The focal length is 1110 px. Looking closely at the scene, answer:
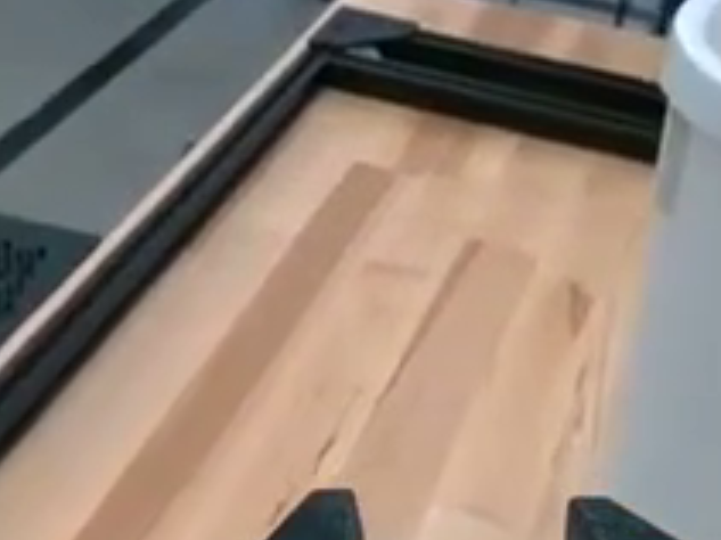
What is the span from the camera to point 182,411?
0.52 m

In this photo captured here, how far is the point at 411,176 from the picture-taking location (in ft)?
2.25

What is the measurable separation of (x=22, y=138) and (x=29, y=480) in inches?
68.72

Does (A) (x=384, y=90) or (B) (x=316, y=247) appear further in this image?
(A) (x=384, y=90)

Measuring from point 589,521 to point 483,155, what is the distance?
2.049 feet

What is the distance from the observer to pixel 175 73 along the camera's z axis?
2.35 meters

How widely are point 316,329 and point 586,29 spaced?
15.27 inches

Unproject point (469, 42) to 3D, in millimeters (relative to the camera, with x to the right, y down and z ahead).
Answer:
(77, -157, 785)

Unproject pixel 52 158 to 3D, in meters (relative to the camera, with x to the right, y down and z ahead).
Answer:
(-0.567, -0.202, 2.079)

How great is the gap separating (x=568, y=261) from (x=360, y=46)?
0.24m

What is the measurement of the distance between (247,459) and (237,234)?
0.17 m

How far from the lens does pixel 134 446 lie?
50.0 cm

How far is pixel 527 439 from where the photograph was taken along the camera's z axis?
0.52 metres

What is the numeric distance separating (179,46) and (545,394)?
2.04 metres

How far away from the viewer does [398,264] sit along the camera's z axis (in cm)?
61.6

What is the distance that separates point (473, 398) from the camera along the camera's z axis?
21.10 inches

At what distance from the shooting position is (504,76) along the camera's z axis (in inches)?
29.88

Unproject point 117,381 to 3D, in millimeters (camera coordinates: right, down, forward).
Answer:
(-116, 54, 532)

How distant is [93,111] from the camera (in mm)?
2221

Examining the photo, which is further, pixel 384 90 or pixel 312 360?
pixel 384 90
